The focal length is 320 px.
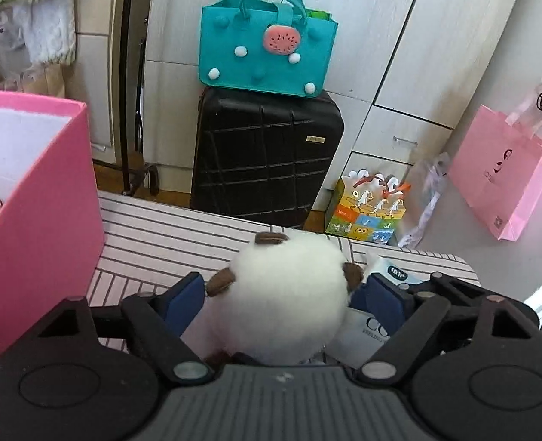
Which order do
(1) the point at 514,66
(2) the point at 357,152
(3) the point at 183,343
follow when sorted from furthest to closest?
(2) the point at 357,152, (1) the point at 514,66, (3) the point at 183,343

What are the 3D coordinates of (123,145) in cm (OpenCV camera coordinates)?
(-39.2, -19.3, 76.7)

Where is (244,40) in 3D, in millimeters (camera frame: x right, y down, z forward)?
(-59, -383, 609)

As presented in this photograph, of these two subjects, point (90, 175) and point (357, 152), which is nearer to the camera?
point (90, 175)

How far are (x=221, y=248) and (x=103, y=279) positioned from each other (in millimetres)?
90

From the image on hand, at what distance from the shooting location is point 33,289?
0.110 m

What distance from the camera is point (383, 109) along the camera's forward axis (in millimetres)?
927

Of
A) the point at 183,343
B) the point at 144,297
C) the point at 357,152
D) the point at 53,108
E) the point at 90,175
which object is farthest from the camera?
the point at 357,152

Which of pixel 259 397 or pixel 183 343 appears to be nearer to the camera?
pixel 259 397

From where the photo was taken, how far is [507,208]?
617mm

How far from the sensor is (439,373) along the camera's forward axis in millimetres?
55

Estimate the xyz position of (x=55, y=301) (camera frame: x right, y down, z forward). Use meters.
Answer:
(-0.111, 0.043, 0.134)

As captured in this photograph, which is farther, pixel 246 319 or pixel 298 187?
pixel 298 187

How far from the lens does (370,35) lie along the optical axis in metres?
0.753

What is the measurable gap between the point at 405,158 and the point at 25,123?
1.131 metres

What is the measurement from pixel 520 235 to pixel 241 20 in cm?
83.3

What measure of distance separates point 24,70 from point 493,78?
1.515m

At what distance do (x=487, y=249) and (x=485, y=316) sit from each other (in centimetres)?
86.4

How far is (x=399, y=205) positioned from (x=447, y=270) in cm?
81.8

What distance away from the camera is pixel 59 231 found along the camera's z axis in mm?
133

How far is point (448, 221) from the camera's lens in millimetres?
940

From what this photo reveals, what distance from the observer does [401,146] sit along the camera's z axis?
102.8 centimetres

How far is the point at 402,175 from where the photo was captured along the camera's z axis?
1.120m
